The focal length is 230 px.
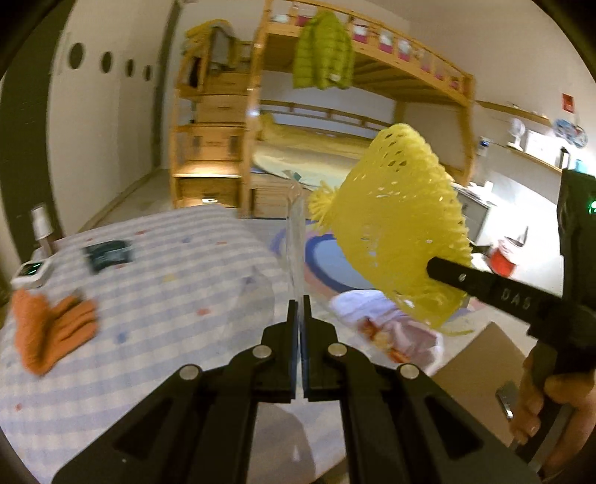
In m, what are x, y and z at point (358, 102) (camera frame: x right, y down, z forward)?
(0.768, -1.858, 2.347)

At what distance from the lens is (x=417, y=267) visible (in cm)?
17.1

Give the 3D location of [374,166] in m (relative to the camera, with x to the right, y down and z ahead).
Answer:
(0.066, -0.072, 0.177)

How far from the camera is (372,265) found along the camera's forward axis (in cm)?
20.8

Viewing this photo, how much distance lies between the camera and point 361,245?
21.1 cm

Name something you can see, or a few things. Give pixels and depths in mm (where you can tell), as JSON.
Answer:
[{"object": "thin transparent sheet", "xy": [296, 231]}, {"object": "checked tablecloth", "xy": [157, 283], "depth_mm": 236}]

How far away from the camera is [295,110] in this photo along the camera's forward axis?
7.451 feet

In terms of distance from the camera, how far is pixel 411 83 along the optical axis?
1.476 metres

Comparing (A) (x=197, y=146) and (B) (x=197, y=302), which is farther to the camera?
(A) (x=197, y=146)

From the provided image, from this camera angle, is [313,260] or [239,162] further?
[239,162]

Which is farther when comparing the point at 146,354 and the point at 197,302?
the point at 197,302

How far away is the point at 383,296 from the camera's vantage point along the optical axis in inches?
20.66

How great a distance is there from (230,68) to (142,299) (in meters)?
2.316

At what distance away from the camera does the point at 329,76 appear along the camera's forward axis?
1029 mm

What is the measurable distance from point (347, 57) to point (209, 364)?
5.114 feet

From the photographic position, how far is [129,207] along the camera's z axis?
4.435 feet

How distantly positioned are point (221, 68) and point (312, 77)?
1.144 metres

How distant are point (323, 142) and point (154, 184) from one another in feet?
5.616
